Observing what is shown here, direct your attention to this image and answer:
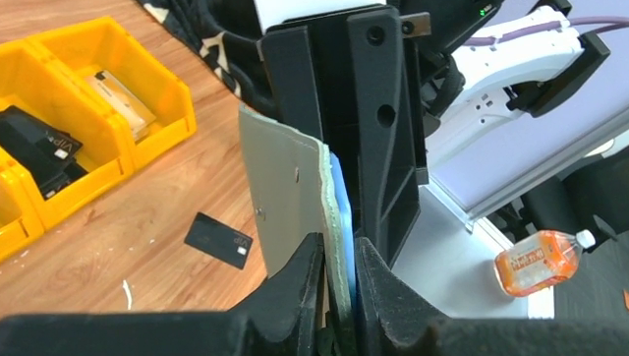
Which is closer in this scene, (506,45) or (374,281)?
(374,281)

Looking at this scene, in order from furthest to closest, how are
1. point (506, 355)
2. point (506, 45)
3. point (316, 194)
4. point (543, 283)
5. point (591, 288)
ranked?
point (591, 288), point (543, 283), point (506, 45), point (316, 194), point (506, 355)

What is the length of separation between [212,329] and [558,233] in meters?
0.935

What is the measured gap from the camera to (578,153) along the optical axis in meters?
0.787

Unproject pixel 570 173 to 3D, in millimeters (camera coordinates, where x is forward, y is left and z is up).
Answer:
(2622, -1655, 29)

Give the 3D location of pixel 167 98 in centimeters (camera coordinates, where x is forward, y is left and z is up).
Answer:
(59.6, 20.0, 10.8)

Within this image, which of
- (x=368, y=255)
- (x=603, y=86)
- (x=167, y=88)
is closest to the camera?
(x=368, y=255)

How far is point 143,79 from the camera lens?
597mm

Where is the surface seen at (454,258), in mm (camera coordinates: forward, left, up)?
(852, -288, -165)

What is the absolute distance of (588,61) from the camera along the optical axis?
0.412 metres

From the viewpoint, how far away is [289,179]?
0.161 m

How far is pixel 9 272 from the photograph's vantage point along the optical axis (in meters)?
0.427

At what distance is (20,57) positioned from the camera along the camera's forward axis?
19.27 inches

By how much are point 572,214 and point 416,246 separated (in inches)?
81.54

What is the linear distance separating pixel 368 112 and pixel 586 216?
2601 millimetres

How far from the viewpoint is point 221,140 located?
0.673 meters

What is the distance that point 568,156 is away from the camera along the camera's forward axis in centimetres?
79.8

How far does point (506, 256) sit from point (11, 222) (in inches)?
33.43

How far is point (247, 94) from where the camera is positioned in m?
0.746

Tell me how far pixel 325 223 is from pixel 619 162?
2908mm

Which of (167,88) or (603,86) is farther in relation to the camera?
(603,86)

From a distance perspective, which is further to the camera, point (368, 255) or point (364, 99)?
point (364, 99)

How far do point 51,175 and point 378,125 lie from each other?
17.33 inches
